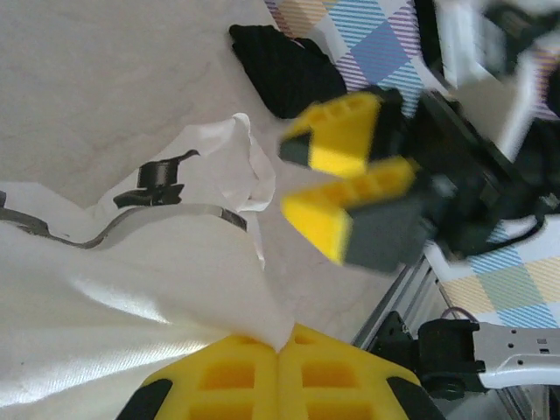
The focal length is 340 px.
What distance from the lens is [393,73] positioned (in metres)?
0.659

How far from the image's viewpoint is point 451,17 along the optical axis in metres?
0.138

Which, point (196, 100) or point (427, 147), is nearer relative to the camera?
point (427, 147)

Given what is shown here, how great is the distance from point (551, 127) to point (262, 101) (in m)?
0.434

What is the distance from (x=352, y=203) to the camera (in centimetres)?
15.0

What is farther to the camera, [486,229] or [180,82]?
[180,82]

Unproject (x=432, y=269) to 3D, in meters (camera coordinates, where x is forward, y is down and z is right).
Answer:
(0.744, 0.126, 0.343)

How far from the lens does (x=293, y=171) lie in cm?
54.6

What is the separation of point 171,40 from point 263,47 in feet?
0.498

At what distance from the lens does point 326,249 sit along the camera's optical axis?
0.167 meters

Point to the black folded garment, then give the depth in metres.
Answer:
(289, 73), 0.560 metres

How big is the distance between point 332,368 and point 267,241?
1.255 ft

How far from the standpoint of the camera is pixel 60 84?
34.4cm

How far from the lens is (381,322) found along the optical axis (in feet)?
1.818

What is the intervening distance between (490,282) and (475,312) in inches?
3.27

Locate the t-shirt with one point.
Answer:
(132, 290)

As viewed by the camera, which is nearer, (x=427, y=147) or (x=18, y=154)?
(x=427, y=147)

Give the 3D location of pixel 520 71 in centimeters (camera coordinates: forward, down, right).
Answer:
(13.4, -5.5, 9.7)

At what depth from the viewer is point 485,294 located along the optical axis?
2.284 ft
